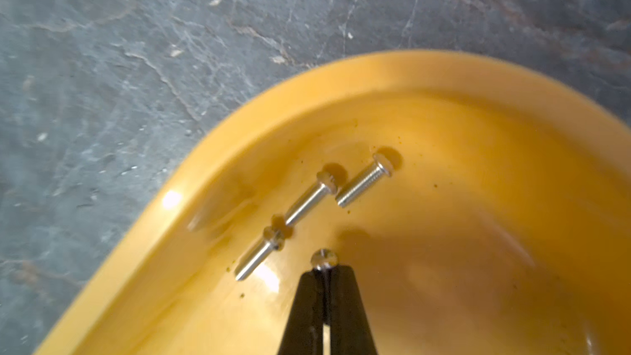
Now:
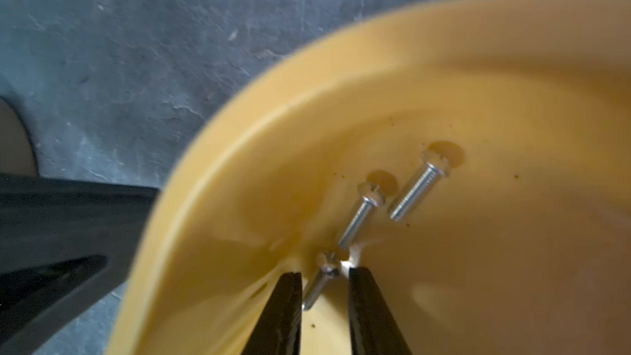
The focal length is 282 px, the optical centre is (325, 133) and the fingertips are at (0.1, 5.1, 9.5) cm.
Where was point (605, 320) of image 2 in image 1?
[469, 296]
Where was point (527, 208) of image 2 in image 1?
[437, 211]
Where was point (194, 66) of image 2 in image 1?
[162, 18]
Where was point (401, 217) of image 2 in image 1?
[345, 205]
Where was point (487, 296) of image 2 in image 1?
[396, 275]
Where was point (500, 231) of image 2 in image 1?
[415, 225]
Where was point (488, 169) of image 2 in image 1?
[417, 177]
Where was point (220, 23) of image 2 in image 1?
out of view
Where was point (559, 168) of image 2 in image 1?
[463, 185]
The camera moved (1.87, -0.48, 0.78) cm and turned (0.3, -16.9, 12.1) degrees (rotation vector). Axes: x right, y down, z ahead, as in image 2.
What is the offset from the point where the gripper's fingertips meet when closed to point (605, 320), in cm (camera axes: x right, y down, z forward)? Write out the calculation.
Match in image 1: (469, 296)
Lens distortion: small, but non-square pixels can throw off triangulation
Depth ≈ 7.6 cm
Right of the camera ≈ 7.6 cm
Down from the camera ≈ 4.7 cm
Offset = (right, down, depth) - fingertips = (7.6, 4.7, 7.6) - (0.1, 5.1, 9.5) = (7.5, -0.4, -1.9) cm
Would closing now pinch that exact spot? no
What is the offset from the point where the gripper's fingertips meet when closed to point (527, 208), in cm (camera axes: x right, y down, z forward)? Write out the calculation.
Match in image 1: (437, 211)
Lens distortion: small
With the camera's turn undone = (437, 211) rotated by (-0.3, 16.9, -12.1) degrees = (568, 188)
Disparity in x = 568 - 527 = 41 px
Pixels from centre = 568 - 325 = 243 px
Depth = (focal length * move right - pixels from centre * move ahead) / disparity = (282 * 1.87 - 243 * 0.78) / 41 = (527.34 - 189.54) / 41 = 337.8 / 41 = 8.2 cm
Right of the camera = (x - centre x) * depth / focal length = (527 - 325) * 8.2 / 282 = 5.9 cm
Down from the camera = (y - centre y) * depth / focal length = (208 - 133) * 8.2 / 282 = 2.2 cm
Offset = (right, down, depth) - fingertips = (5.9, 2.2, 8.2) - (0.1, 5.1, 9.5) = (5.8, -2.9, -1.3) cm
Would closing now pinch that exact spot? no
